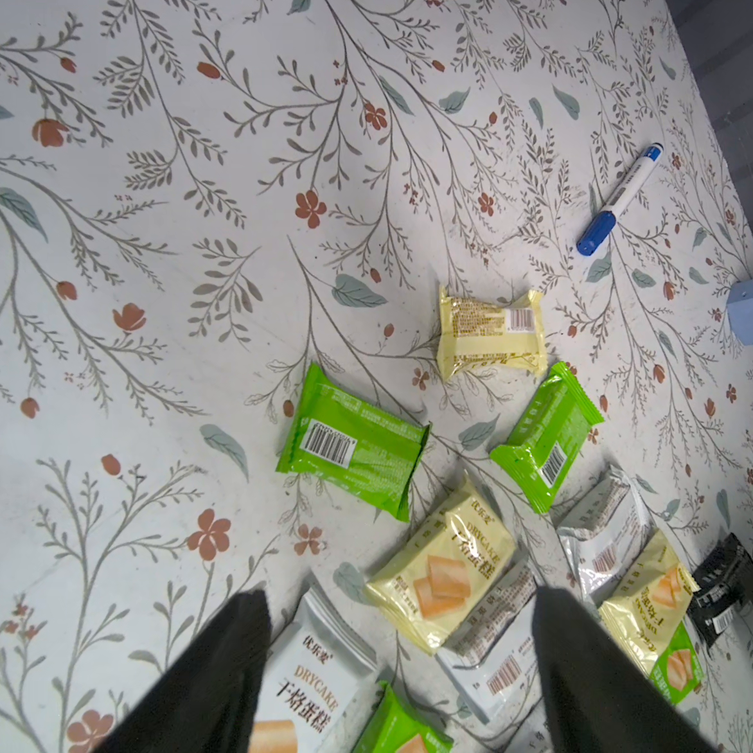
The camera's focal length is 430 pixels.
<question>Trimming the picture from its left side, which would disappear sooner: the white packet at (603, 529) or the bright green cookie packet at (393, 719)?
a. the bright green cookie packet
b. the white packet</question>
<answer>a. the bright green cookie packet</answer>
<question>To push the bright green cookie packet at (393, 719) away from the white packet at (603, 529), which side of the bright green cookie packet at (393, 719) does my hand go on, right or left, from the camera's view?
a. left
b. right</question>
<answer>b. right</answer>
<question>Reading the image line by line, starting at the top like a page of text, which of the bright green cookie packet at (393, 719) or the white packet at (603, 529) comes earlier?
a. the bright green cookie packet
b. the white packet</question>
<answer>b. the white packet</answer>
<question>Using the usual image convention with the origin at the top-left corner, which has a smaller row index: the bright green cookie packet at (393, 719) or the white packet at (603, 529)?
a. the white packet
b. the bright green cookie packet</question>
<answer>a. the white packet</answer>
